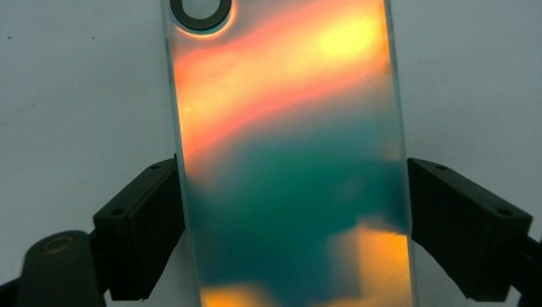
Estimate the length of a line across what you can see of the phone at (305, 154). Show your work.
Actual span ≈ 6.9 cm
Edge pixels: (180, 166), (403, 146)
Span in pixels = sqrt((403 - 180)^2 + (166 - 146)^2) = 224 px
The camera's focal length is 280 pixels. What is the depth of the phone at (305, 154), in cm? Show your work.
Distance from the camera = focal length * actual span / span in pixels = 280 * 6.9 / 224 = 8.6 cm
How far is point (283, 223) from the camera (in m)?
0.085
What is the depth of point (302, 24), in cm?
8.1
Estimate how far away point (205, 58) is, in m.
0.082
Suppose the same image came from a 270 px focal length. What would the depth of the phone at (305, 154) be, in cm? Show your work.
Distance from the camera = focal length * actual span / span in pixels = 270 * 6.9 / 224 = 8.3 cm
